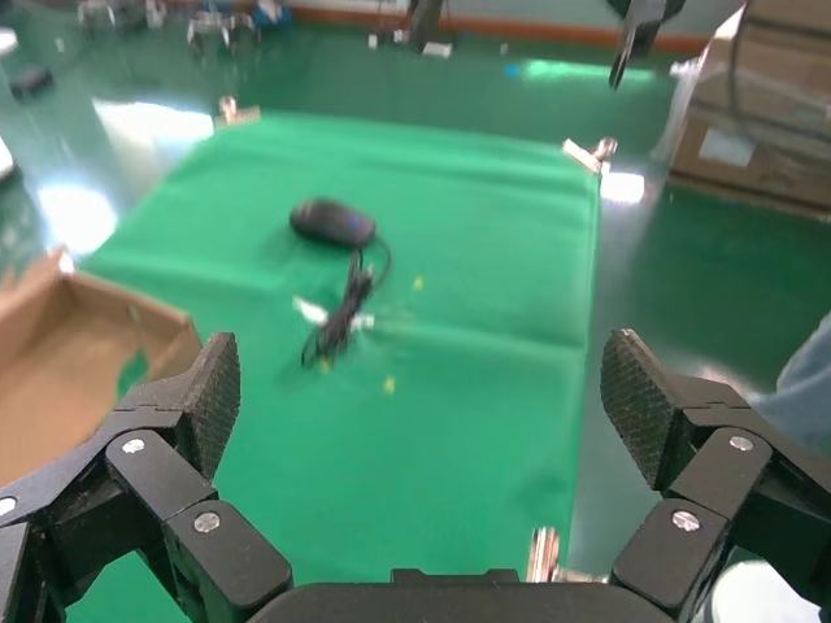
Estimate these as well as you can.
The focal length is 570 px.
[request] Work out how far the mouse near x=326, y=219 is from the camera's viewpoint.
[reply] Its depth is about 66.7 cm.
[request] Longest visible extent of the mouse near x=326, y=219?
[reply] I'd put the mouse near x=326, y=219 at 10.3 cm.
